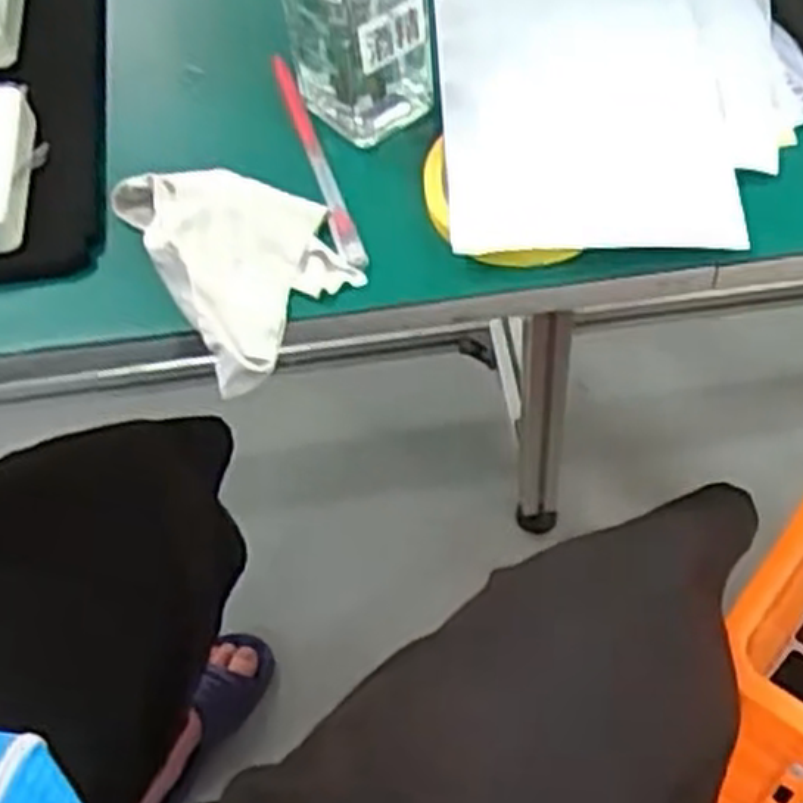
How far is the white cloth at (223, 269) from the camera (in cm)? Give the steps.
Edge pixels: (128, 179), (254, 390)
True size ≈ 11.5 cm
Apparent size = √((254 - 128)² + (390 - 179)²) = 246 px
Focal length ≈ 1080 px
Depth = focal length · true size / apparent size = 1080 · 11.5 / 246 = 50.5 cm
